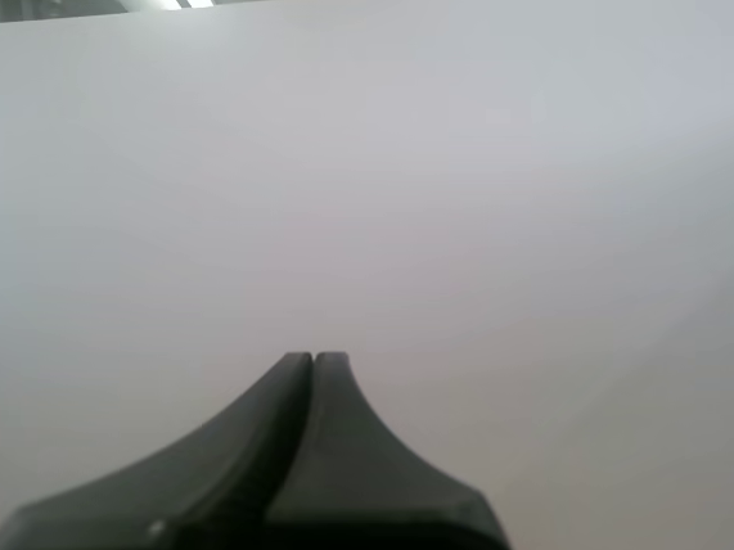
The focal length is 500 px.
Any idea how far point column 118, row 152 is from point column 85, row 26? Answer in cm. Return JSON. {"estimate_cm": 15.6}
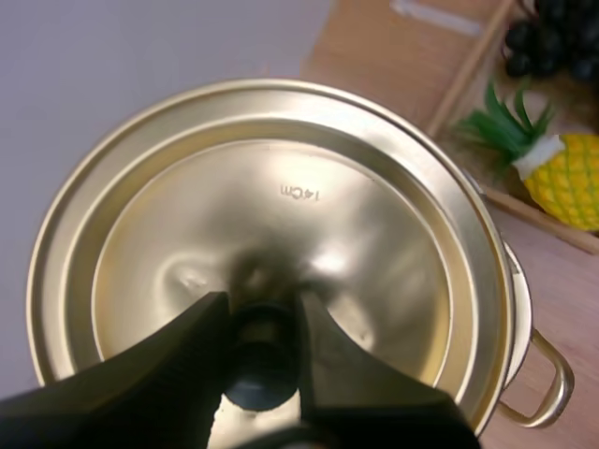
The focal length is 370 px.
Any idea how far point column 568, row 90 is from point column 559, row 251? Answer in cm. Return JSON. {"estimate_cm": 12.9}
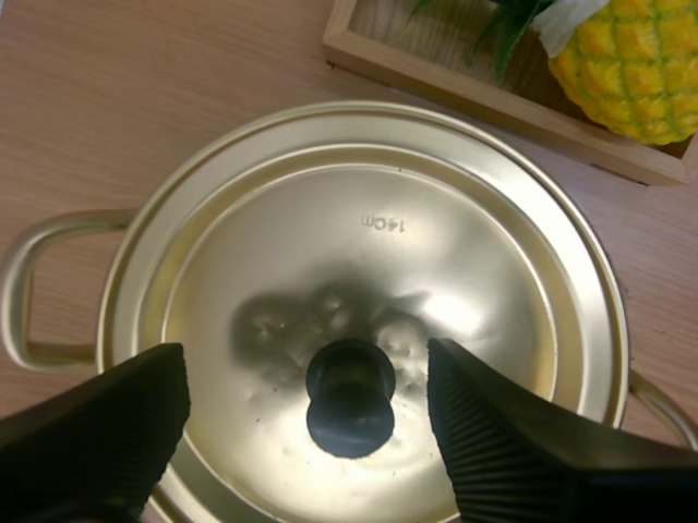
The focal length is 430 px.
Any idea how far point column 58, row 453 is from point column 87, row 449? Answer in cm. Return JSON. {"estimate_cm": 0.8}
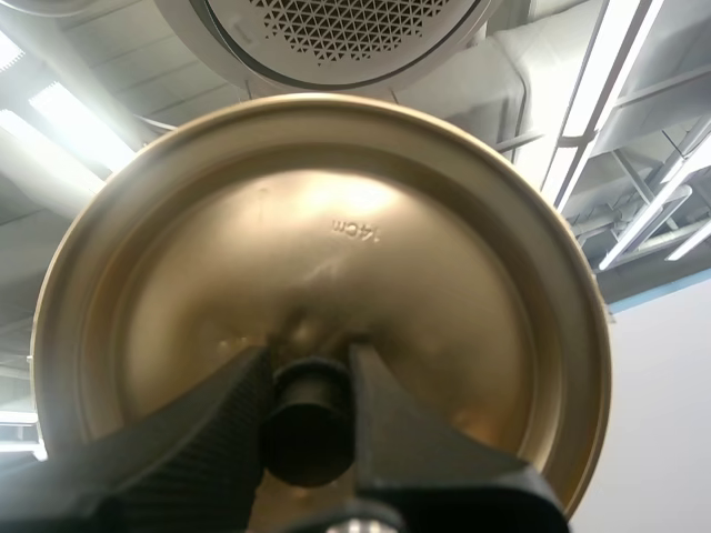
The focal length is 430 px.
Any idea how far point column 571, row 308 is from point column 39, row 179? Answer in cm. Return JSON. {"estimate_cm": 215.7}
